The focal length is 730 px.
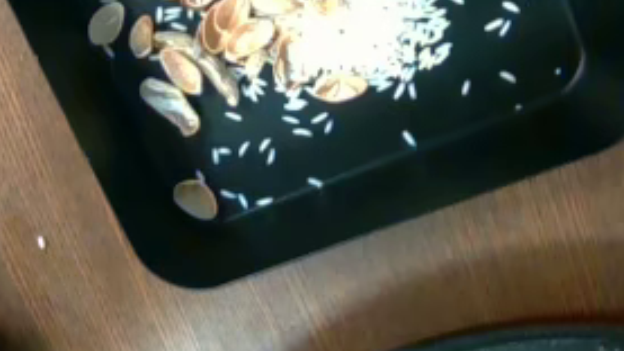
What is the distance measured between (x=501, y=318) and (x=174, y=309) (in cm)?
13.8

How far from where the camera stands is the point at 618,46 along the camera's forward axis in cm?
25.9

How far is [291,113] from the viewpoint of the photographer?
0.948ft

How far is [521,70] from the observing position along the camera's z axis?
0.282m

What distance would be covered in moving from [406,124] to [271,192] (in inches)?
2.38

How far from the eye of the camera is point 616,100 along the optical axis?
26.5cm

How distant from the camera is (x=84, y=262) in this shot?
0.314 m

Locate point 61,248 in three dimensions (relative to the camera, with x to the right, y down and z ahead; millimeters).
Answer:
(-109, 32, 312)

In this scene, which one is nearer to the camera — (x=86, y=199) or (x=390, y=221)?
(x=390, y=221)

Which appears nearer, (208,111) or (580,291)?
(208,111)

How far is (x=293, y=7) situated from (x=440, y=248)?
0.377 feet

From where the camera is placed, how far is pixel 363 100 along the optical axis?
28.7 cm

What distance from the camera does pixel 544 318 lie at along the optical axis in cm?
31.7

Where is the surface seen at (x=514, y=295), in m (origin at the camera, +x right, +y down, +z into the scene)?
(0.082, 0.049, 0.314)

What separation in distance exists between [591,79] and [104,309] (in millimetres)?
220

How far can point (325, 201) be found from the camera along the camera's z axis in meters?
0.293

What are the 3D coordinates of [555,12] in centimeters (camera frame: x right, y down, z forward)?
(8.9, -6.0, 27.4)

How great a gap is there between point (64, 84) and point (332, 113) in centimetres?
10.3

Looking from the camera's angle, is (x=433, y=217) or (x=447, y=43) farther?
(x=433, y=217)

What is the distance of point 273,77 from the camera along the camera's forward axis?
0.284 meters

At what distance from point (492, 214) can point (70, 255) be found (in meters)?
0.178
